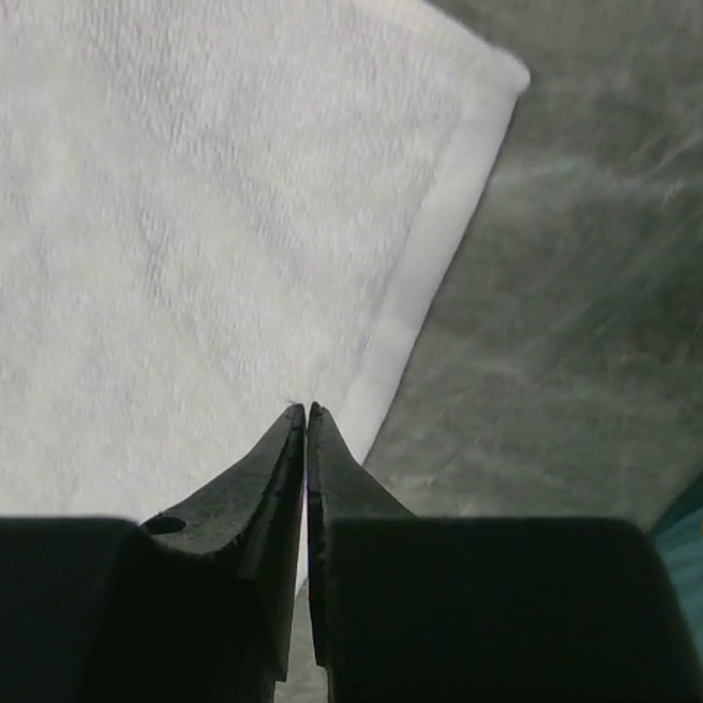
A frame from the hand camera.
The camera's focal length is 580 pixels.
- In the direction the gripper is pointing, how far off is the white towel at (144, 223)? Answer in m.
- about 0.066 m
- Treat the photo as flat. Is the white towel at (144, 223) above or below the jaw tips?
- above
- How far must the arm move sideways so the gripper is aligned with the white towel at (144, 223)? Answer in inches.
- left by 2.1 in
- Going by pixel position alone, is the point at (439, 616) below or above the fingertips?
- below
